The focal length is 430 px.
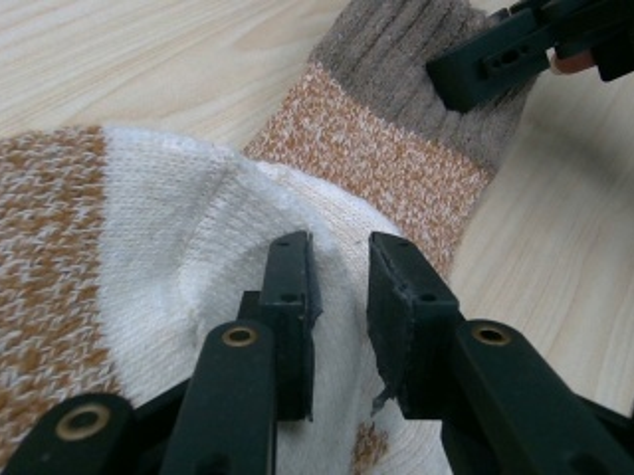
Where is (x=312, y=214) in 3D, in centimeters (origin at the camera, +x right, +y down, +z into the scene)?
(-0.1, -0.5, 10.3)

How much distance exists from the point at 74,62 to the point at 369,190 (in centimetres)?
12.1

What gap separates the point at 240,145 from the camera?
0.16m

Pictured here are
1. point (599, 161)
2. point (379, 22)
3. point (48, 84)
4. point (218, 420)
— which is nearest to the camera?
point (218, 420)

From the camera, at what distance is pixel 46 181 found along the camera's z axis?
7.8 centimetres

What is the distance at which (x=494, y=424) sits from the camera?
0.178 feet

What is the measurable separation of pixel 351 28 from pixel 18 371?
15.8 centimetres

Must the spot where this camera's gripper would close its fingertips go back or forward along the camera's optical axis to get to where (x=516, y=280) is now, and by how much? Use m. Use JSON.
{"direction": "forward", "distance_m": 0.063}

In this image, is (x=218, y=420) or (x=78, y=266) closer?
(x=218, y=420)

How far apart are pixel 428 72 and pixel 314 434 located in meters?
0.15

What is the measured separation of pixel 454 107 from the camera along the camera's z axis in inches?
7.08

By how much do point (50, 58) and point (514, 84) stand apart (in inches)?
7.14

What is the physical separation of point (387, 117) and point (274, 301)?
114mm

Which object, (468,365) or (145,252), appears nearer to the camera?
(468,365)

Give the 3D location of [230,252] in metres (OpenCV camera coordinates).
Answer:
(-0.020, 0.003, 0.098)

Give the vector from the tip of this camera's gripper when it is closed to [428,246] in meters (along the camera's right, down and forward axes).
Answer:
(0.029, -0.004, 0.028)

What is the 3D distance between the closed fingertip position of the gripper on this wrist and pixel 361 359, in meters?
0.03

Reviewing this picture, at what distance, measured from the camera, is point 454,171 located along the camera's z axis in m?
0.17

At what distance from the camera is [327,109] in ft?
0.50

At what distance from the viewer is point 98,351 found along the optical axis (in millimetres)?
81

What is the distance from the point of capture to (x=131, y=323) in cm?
8.6

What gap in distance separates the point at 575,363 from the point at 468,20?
5.61 inches

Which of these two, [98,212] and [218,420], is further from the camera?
[98,212]

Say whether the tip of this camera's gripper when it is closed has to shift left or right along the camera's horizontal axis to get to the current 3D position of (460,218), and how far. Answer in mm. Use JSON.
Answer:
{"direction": "right", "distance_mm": 45}

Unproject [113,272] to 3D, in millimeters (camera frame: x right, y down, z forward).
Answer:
(-42, 7, 86)

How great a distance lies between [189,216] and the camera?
93 millimetres

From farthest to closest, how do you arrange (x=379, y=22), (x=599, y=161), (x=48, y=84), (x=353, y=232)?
(x=599, y=161) > (x=379, y=22) > (x=48, y=84) > (x=353, y=232)
